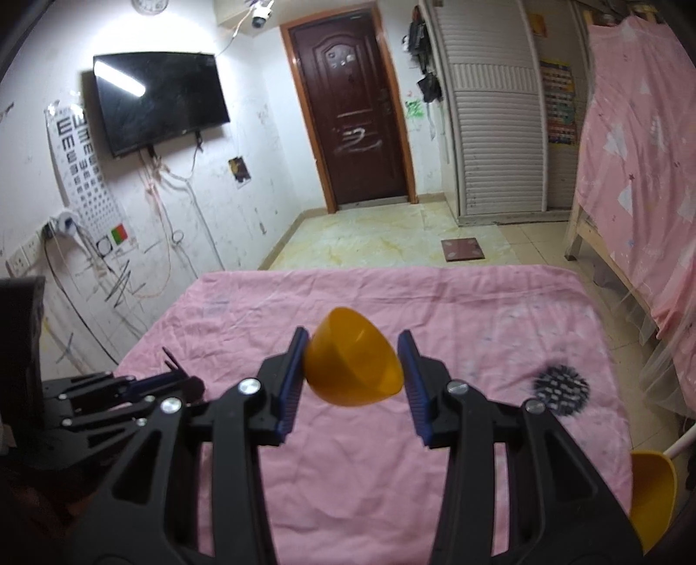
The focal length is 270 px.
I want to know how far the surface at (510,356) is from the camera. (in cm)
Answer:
approx. 18.9cm
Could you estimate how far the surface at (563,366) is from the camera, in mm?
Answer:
approx. 161mm
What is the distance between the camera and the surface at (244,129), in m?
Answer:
approx. 1.731m
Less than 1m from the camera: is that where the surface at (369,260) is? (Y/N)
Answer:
N
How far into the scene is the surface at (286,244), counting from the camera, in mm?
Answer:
approx. 2315mm
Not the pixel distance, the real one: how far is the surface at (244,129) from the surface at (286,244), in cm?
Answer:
approx. 106.4cm
